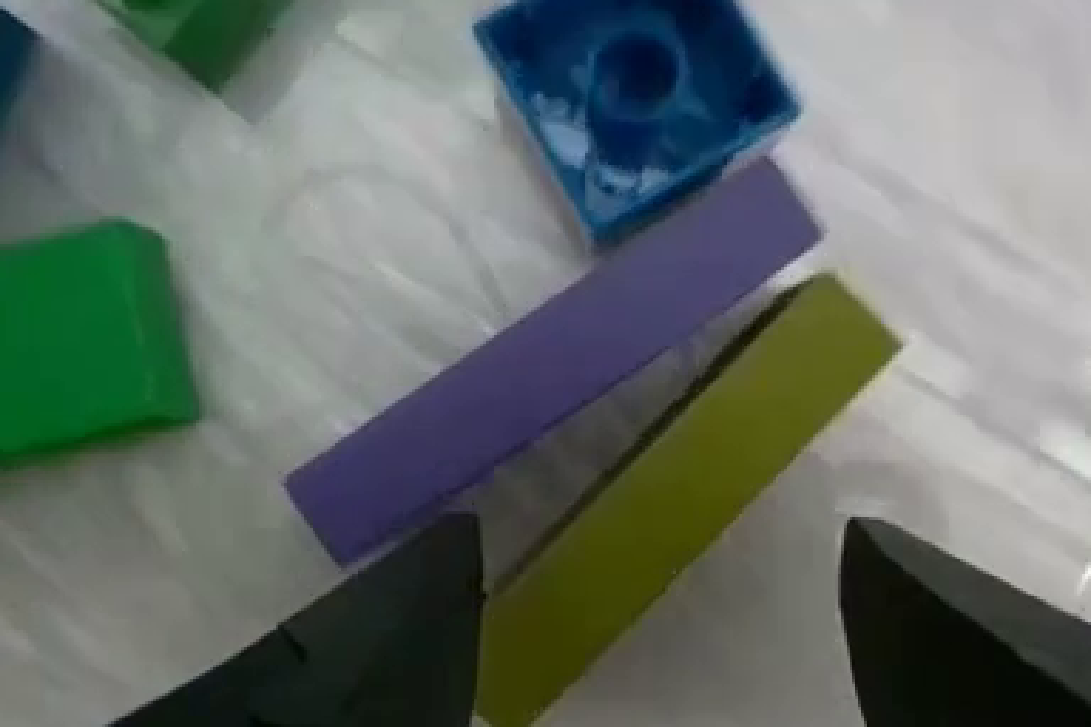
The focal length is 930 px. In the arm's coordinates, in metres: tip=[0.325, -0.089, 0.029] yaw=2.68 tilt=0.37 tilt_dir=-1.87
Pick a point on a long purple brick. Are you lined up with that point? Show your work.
Long purple brick: at (552, 364)
Where the gripper would land: (670, 544)
Error right in the image ≈ -0.016 m
Error up in the image ≈ 0.025 m
Image right, in the arm's axes = (cos(yaw), sin(yaw)) = (cos(2.68), sin(2.68)) = (-0.895, 0.445)
Image up, in the arm's axes = (-sin(yaw), cos(yaw)) = (-0.445, -0.895)
Move = error right × image right + error up × image up = -0.016 × (-0.895, 0.445) + 0.025 × (-0.445, -0.895) = (0.003, -0.029) m
New position = tip + move = (0.325, -0.089) + (0.003, -0.029) = (0.328, -0.118) m
Distance to move = √(0.003² + (-0.029)²) = 0.029 m
Lined up (within 0.02 m)? 0.029 ≥ 0.02, so no
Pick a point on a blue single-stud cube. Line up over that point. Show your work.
Blue single-stud cube: at (634, 75)
Where the gripper would land: (670, 544)
Error right in the image ≈ -0.004 m
Error up in the image ≈ 0.065 m
Image right, in the arm's axes = (cos(yaw), sin(yaw)) = (cos(2.68), sin(2.68)) = (-0.895, 0.445)
Image up, in the arm's axes = (-sin(yaw), cos(yaw)) = (-0.445, -0.895)
Move = error right × image right + error up × image up = -0.004 × (-0.895, 0.445) + 0.065 × (-0.445, -0.895) = (-0.025, -0.060) m
New position = tip + move = (0.325, -0.089) + (-0.025, -0.060) = (0.300, -0.149) m
Distance to move = √((-0.025)² + (-0.060)²) = 0.065 m
Already lined up (within 0.02 m)? 0.065 ≥ 0.02, so no
